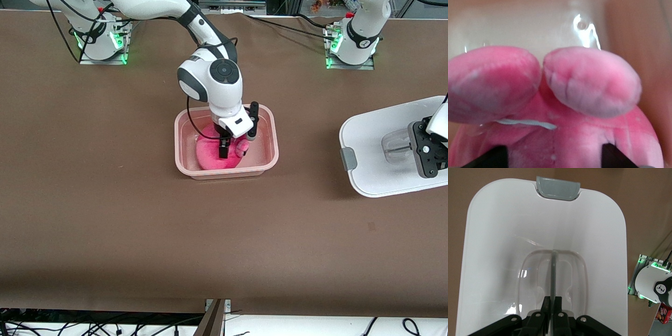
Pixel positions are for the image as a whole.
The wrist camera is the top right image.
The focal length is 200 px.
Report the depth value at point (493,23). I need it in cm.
22.6 centimeters

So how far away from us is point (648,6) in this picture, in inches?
6.9 inches

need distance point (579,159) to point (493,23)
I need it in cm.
17.2 centimeters

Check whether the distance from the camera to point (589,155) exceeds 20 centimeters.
no

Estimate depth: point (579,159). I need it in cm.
14.3 centimeters

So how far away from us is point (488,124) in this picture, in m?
0.152 meters

